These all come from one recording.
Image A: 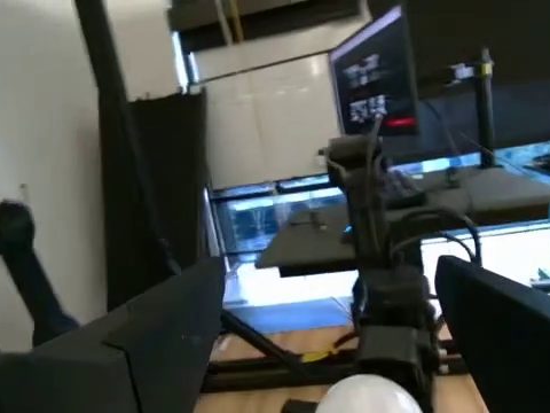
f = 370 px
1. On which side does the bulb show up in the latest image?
right
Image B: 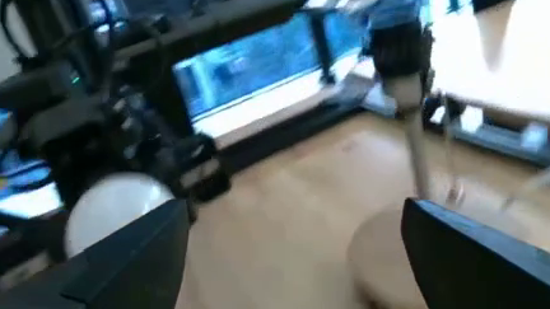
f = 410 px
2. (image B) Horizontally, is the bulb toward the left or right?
left
